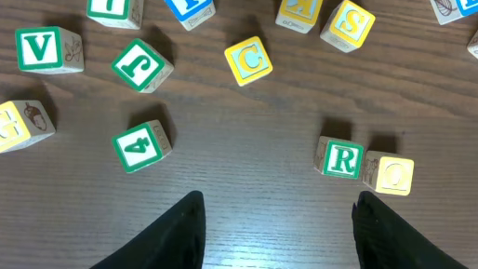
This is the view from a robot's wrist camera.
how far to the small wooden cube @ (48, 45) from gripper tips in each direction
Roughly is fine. Left 17 cm, up 1 cm, forward 14 cm.
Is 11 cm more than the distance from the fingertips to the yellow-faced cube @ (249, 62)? No.
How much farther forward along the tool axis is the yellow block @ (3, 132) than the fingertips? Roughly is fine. 11 cm.
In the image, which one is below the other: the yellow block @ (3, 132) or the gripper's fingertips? The gripper's fingertips.
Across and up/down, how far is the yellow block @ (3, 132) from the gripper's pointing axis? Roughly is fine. Left 20 cm, down 4 cm.
